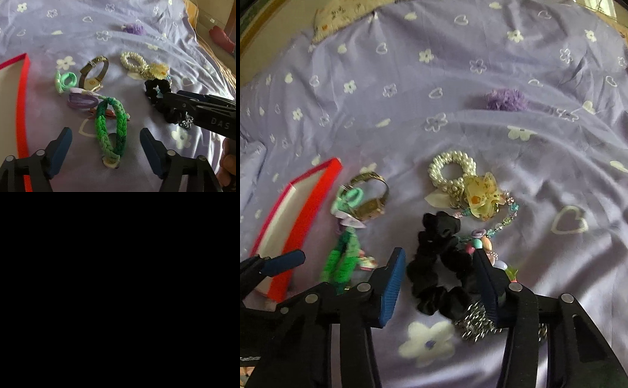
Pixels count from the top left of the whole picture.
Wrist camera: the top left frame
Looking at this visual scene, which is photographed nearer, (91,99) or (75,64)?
(91,99)

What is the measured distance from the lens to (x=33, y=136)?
121mm

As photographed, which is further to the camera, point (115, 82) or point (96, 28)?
point (96, 28)

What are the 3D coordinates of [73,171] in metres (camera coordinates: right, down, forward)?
(-0.049, 0.086, 0.106)

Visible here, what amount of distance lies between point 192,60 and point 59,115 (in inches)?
16.98

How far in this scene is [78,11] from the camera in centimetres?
35.8

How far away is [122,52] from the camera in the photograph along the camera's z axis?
27.1cm

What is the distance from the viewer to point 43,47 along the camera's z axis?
238 millimetres

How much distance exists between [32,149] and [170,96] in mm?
204

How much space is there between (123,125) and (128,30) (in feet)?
1.087

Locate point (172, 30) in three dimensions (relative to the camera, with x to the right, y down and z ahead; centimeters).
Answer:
(30.5, -35.3, 51.6)

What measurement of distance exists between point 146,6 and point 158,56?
0.366 m

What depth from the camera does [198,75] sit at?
0.300 meters

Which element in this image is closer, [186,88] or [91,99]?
[91,99]

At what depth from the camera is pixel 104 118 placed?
14.2 cm

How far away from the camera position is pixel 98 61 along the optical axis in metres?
0.164

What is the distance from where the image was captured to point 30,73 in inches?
7.49
